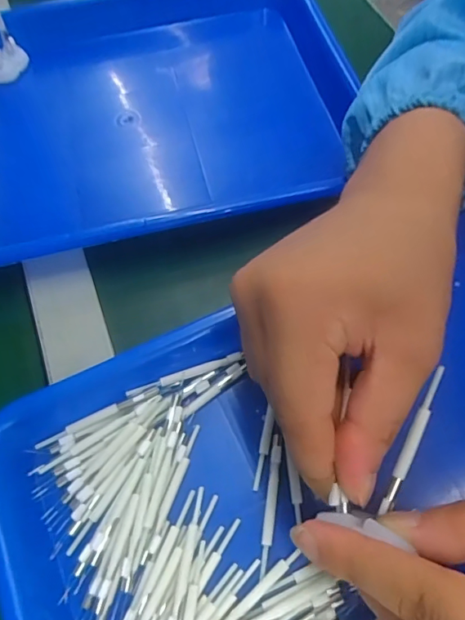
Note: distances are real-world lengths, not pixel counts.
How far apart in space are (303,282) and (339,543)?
0.294ft

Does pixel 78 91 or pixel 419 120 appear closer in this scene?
pixel 419 120

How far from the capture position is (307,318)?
0.166 meters

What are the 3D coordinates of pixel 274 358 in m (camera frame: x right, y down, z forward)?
(0.015, 0.018, 0.171)

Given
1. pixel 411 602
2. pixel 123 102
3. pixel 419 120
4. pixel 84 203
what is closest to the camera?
pixel 411 602

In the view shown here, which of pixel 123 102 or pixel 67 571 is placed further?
pixel 123 102

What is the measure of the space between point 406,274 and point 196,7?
13.82 inches

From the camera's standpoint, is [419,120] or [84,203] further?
[84,203]

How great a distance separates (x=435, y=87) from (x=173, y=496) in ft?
0.784

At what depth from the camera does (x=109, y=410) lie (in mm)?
249

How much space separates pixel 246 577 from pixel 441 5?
1.006ft

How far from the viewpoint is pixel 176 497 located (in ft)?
0.766

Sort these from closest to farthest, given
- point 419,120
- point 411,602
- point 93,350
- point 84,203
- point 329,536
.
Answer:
1. point 411,602
2. point 329,536
3. point 419,120
4. point 93,350
5. point 84,203

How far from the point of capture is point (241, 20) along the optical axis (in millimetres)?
424

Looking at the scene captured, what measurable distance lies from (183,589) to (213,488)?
0.047 m

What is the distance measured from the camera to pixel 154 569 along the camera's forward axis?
0.216 m

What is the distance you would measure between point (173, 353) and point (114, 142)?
18.5 centimetres

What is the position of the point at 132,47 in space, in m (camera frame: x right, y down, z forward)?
(-0.085, -0.222, 0.413)

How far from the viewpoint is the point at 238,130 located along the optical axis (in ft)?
1.184

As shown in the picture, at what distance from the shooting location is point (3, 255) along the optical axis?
0.278m

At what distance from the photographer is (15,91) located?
1.269 ft

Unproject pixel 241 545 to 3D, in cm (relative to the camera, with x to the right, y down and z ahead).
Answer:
(0.4, 11.3, 22.2)

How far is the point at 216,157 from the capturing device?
348mm
